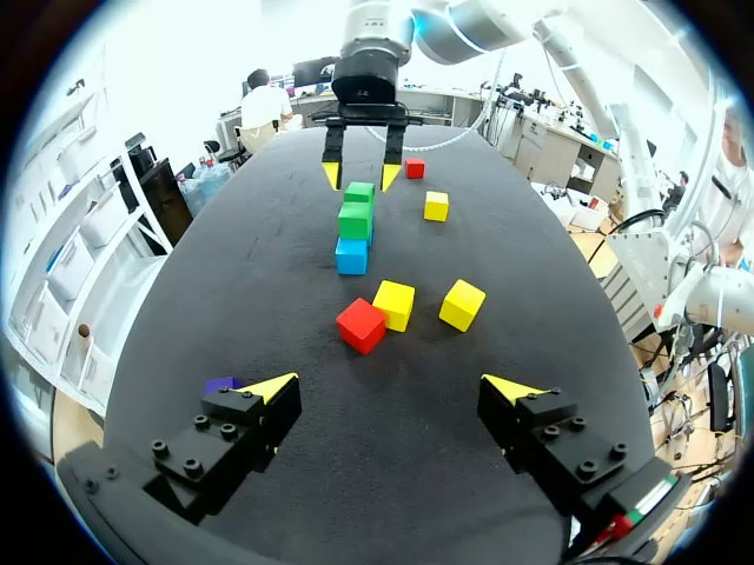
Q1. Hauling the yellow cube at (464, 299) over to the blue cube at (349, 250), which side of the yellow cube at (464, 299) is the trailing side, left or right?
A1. right

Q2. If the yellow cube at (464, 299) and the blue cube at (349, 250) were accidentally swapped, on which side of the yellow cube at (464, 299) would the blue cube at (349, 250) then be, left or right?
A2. right

